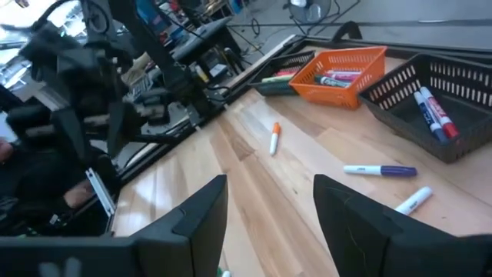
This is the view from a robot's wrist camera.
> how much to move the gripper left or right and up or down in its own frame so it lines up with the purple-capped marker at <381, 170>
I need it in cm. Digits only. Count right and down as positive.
[15.5, 8.7]
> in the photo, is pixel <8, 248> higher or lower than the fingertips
lower
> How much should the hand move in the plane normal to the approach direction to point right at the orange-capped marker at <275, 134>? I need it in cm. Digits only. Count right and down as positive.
[4.5, 10.8]
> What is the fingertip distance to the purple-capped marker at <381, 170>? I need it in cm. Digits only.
25.0
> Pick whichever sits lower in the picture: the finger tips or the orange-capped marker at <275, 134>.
the finger tips
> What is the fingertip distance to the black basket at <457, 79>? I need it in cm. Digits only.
34.4
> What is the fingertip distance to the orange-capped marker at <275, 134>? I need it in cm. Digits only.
38.7
